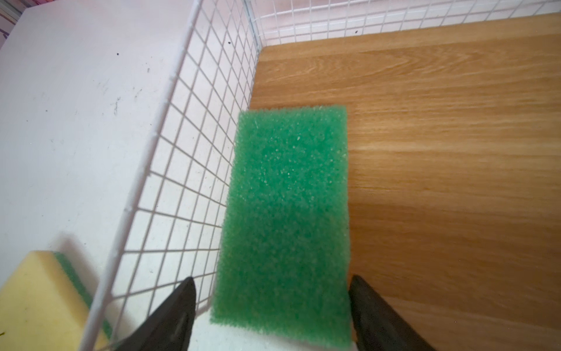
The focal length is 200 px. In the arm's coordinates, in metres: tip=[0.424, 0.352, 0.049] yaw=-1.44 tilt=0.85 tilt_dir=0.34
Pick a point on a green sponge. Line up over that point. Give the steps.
Green sponge: at (281, 294)
Where the gripper would land: (273, 286)
Offset right in the image ≈ 0.004 m
Offset up in the image ≈ -0.003 m
Image right, in the arm's axes = (cos(yaw), sin(yaw)) = (cos(-1.44), sin(-1.44)) = (0.130, -0.991)
Image up, in the arm's axes = (-sin(yaw), cos(yaw)) = (0.991, 0.130)
Move = offset right × image right + offset up × image up = 0.004 × (0.130, -0.991) + (-0.003) × (0.991, 0.130) = (-0.002, -0.004) m
Goal = tip + move = (0.424, 0.352) + (-0.002, -0.004) = (0.422, 0.348) m
Distance to move = √((-0.002)² + (-0.004)²) = 0.004 m
Lined up already (within 0.02 m)? 0.004 < 0.02, so yes
